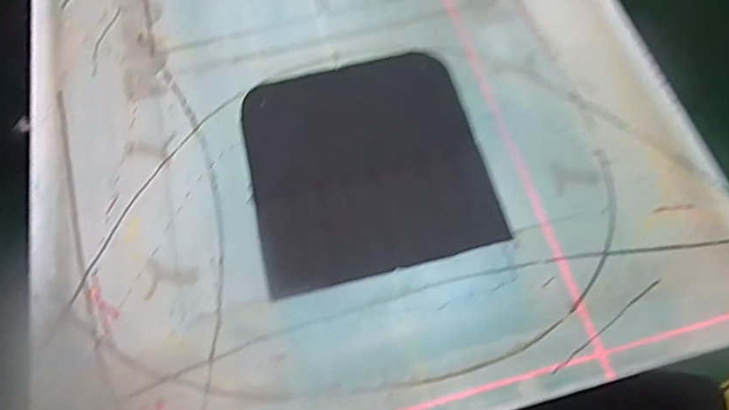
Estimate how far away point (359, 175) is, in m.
0.466
